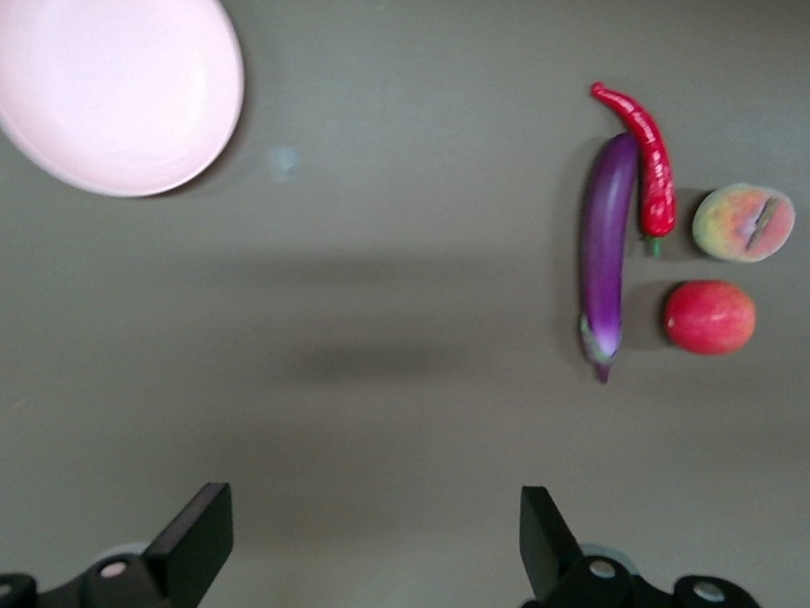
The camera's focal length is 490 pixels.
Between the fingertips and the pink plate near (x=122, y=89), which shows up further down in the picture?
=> The fingertips.
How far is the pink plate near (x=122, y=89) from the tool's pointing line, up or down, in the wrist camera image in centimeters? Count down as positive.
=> -22.8
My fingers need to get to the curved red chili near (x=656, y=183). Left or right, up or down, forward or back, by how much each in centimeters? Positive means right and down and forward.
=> [24.7, -15.6, 32.0]
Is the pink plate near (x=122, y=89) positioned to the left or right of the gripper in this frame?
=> left
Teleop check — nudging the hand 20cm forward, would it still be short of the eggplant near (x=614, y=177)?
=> Yes.
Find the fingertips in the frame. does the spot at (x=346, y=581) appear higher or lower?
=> Lower.
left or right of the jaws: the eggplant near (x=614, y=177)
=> right
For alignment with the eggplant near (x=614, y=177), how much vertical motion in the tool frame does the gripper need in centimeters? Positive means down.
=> -15.8
